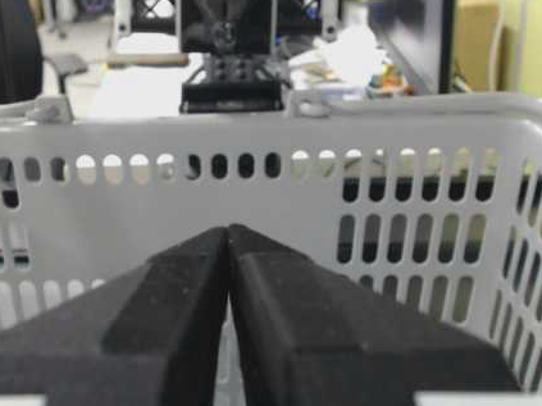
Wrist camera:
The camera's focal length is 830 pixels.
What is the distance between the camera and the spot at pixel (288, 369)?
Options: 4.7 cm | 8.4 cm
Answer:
8.4 cm
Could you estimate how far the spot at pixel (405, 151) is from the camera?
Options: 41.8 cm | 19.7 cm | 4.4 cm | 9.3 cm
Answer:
41.8 cm
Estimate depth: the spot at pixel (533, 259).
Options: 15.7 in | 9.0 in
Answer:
15.7 in
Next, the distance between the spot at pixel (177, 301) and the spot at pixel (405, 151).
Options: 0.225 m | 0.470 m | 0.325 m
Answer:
0.325 m
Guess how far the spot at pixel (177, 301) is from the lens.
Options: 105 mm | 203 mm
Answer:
105 mm
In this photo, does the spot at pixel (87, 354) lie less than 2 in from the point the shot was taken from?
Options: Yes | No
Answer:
No
